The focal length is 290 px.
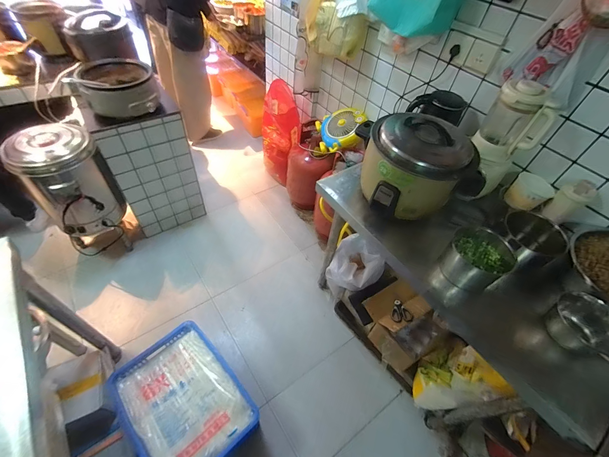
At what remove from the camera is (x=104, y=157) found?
1.326 m

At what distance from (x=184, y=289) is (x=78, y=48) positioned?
125.4 centimetres

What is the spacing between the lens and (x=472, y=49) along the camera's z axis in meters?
0.980

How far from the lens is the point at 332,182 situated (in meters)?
1.074

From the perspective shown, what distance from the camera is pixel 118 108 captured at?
1.268 m

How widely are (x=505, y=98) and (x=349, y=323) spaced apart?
1.149m

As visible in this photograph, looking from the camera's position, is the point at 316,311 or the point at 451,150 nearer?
the point at 451,150

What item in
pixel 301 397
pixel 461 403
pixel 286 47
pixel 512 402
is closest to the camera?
pixel 512 402

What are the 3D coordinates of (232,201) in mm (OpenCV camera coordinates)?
(-511, -189, 2038)

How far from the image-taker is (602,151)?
82.7 centimetres

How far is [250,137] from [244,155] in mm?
288

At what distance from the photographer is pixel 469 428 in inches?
50.21

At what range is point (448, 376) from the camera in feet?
3.597

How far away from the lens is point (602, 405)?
63.8cm

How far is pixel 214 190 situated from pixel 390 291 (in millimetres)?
1414

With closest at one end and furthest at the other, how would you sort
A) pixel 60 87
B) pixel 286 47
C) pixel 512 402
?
pixel 512 402, pixel 60 87, pixel 286 47

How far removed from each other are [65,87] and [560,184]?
7.201 feet

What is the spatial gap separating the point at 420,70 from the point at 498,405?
123.1cm

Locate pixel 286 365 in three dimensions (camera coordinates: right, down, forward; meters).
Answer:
(-0.087, 0.655, 1.379)

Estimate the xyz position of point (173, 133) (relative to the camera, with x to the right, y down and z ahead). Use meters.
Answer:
(-0.667, -0.485, 1.461)

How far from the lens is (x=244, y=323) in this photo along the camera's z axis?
4.913 ft

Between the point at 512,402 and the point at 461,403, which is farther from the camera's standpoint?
the point at 461,403

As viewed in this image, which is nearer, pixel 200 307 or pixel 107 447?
pixel 107 447
